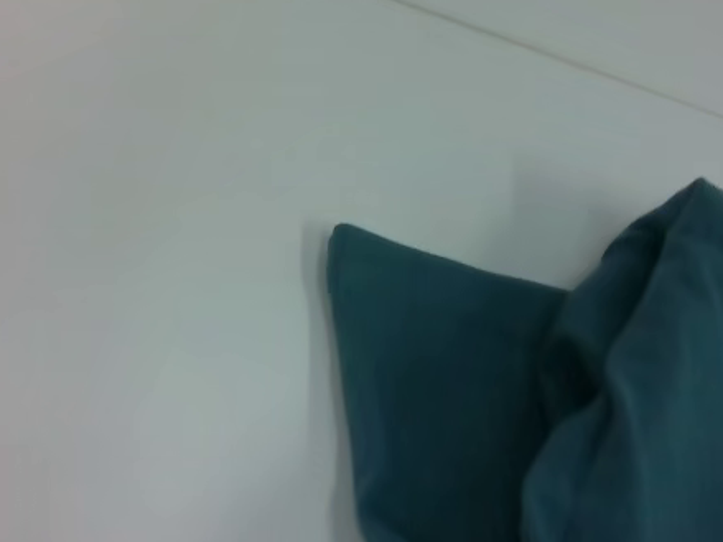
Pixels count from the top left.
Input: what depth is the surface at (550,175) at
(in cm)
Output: 35.5 centimetres
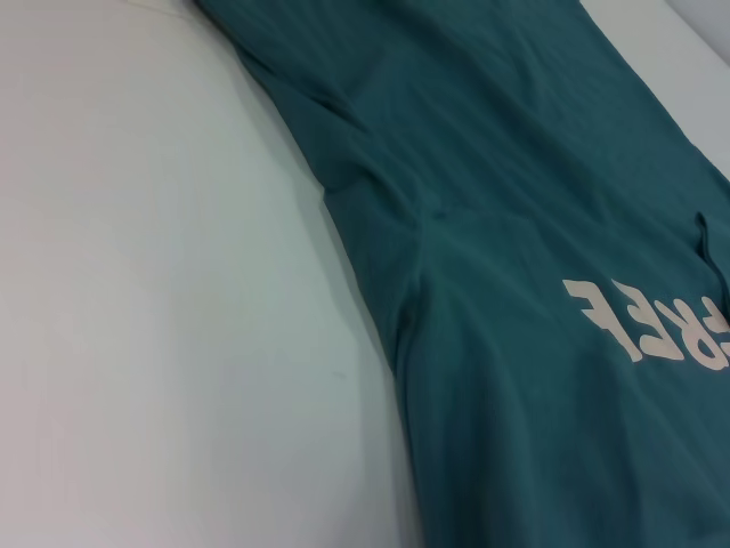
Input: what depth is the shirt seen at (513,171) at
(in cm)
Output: 43.3 centimetres
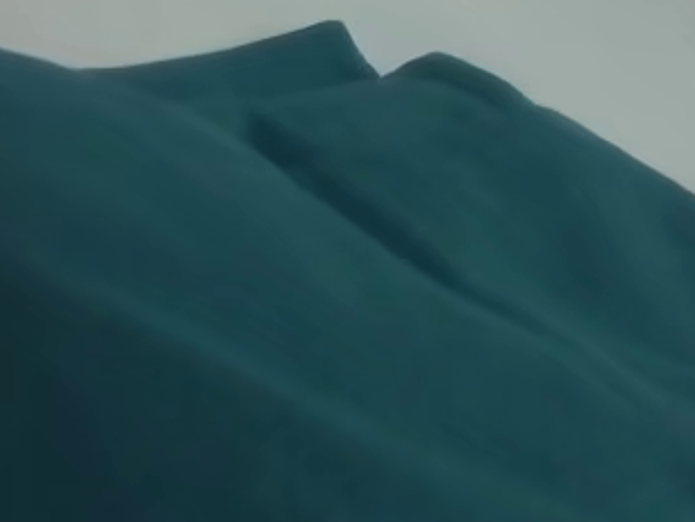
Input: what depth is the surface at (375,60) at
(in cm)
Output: 43.2 centimetres
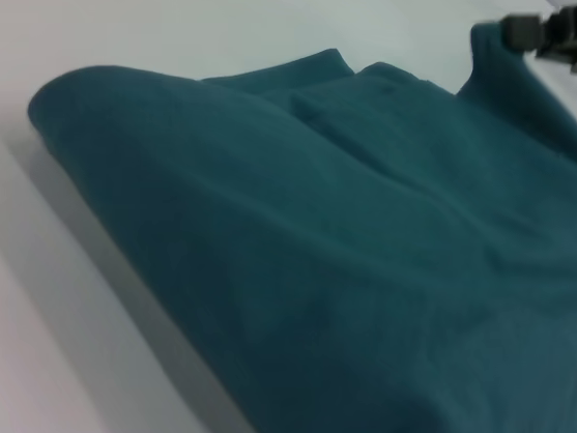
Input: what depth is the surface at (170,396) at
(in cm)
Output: 20.7 centimetres
